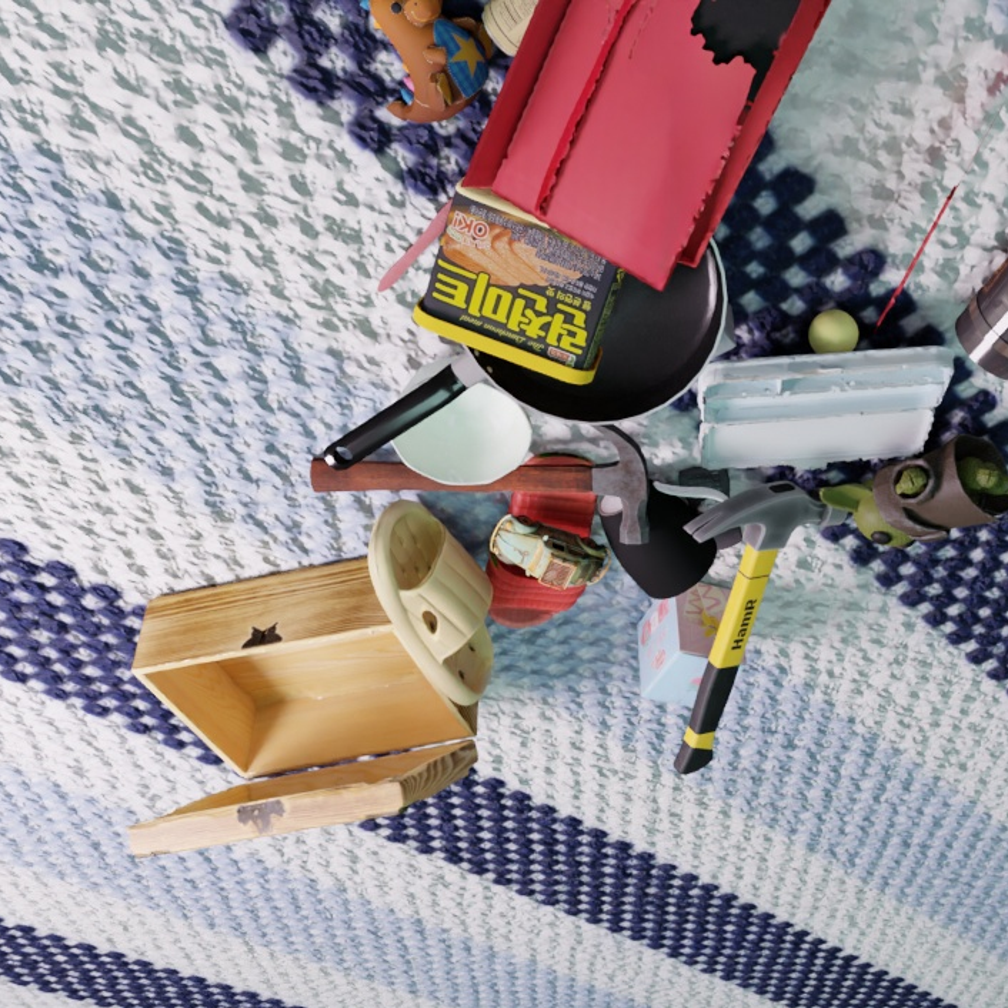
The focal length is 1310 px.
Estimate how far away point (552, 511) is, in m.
1.222
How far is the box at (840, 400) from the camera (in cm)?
111.3
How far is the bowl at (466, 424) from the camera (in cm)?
108.5
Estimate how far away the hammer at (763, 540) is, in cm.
124.1
